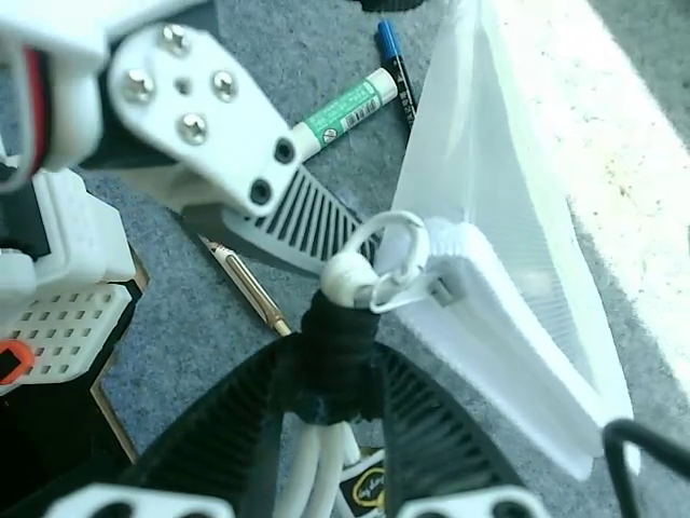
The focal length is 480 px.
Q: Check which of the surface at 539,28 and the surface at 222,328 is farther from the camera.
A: the surface at 539,28
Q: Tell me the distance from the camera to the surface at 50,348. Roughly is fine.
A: 266 millimeters
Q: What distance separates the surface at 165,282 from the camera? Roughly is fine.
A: 284 millimeters
